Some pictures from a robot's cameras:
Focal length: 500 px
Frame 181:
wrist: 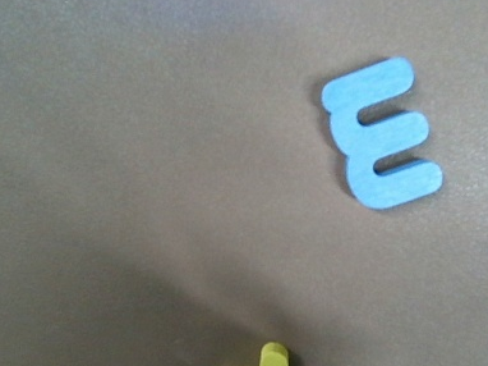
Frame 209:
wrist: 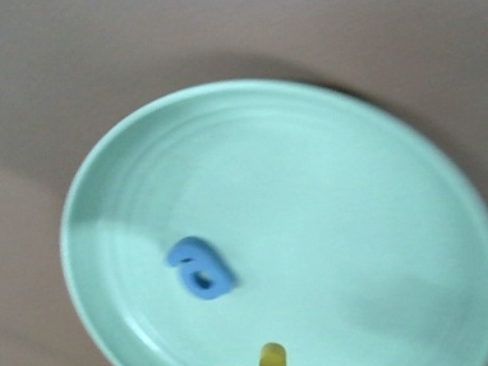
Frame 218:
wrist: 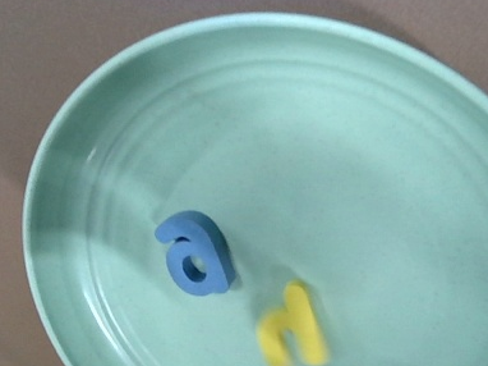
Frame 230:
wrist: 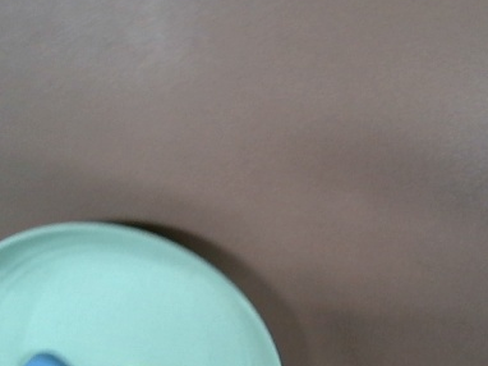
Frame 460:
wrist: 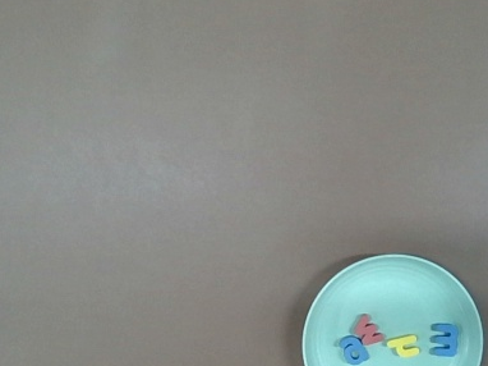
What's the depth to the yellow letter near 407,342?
Close to 53.3 cm.
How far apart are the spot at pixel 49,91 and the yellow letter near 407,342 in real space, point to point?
Close to 49.3 cm.
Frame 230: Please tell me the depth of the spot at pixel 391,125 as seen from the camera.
I'd say 25.3 cm.
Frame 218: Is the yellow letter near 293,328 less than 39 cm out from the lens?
yes
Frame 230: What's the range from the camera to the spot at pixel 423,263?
I'd say 26.4 cm.
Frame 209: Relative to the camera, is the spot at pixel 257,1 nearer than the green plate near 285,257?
yes
